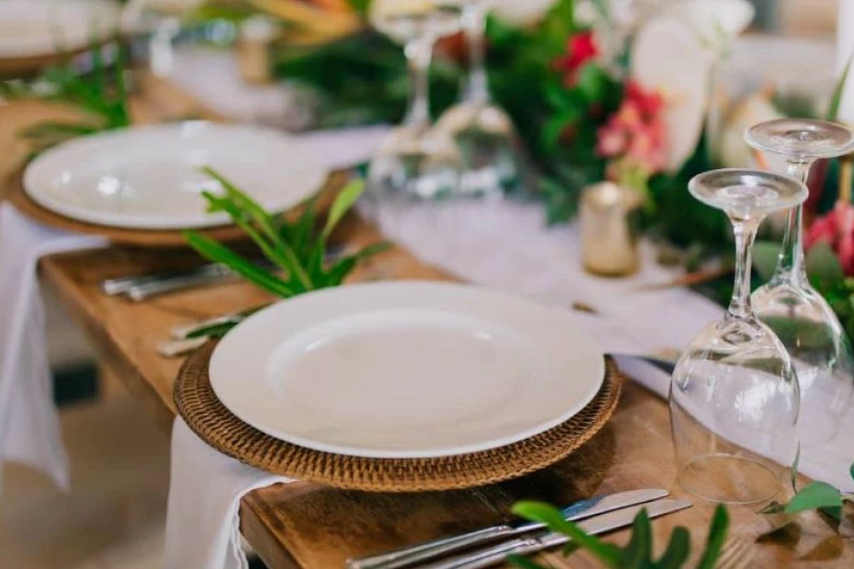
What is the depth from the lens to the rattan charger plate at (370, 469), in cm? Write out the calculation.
Edges: (173, 402), (610, 419)
True size across the view ≈ 29.1 cm
Size in pixels = √((610 - 173)² + (419 - 402)²) = 437 px
Focal length ≈ 1270 px
Distance from the camera = focal length × true size / size in pixels = 1270 × 29.1 / 437 = 84.6 cm
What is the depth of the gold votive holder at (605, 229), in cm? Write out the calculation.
Edges: (605, 180), (612, 278)
True size across the view ≈ 9.8 cm
Size in pixels = √((612 - 605)² + (278 - 180)²) = 98 px
Distance from the camera = focal length × true size / size in pixels = 1270 × 9.8 / 98 = 127.0 cm
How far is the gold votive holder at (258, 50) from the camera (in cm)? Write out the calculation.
Edges: (259, 15), (251, 83)
True size across the view ≈ 10.9 cm
Size in pixels = √((259 - 251)² + (83 - 15)²) = 68 px
Distance from the camera = focal length × true size / size in pixels = 1270 × 10.9 / 68 = 203.6 cm
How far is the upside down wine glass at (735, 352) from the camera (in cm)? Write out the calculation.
Edges: (740, 169), (731, 506)
True size across the view ≈ 22.4 cm
Size in pixels = √((740 - 731)² + (506 - 169)²) = 337 px
Distance from the camera = focal length × true size / size in pixels = 1270 × 22.4 / 337 = 84.4 cm
